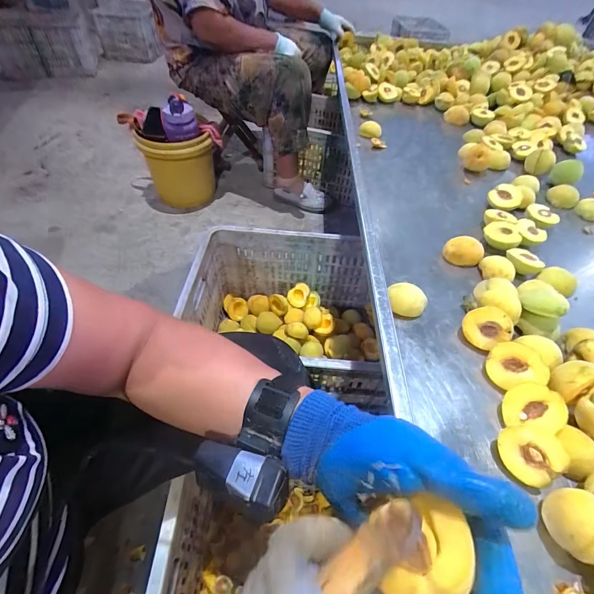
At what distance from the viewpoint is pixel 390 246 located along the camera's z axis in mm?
578

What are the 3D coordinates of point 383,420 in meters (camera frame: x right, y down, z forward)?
(0.059, 0.084, 0.226)

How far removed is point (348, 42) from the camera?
1263 mm

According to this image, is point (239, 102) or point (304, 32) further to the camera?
point (304, 32)

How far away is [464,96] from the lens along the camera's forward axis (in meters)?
1.065

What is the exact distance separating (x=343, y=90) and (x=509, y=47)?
0.752 metres

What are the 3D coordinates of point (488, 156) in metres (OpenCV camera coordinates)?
(0.433, -0.317, 0.732)

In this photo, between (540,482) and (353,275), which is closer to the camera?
(540,482)

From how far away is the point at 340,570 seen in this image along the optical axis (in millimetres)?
181

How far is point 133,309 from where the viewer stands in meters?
0.283

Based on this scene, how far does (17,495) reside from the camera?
21.0 centimetres

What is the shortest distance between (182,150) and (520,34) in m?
1.274

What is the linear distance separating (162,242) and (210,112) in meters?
0.607

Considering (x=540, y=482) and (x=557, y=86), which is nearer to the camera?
(x=540, y=482)

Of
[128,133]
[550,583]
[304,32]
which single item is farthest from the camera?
[128,133]

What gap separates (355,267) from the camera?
0.829m

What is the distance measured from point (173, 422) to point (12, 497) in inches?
4.32

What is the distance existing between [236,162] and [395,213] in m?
1.156

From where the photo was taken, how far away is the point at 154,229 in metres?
1.202

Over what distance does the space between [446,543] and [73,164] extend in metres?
1.932

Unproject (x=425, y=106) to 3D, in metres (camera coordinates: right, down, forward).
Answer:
(0.417, -0.617, 1.047)

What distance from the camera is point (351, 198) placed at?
1294 millimetres

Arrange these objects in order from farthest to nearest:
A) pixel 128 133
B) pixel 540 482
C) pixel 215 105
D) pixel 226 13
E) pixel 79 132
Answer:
pixel 79 132 > pixel 128 133 > pixel 215 105 > pixel 226 13 > pixel 540 482
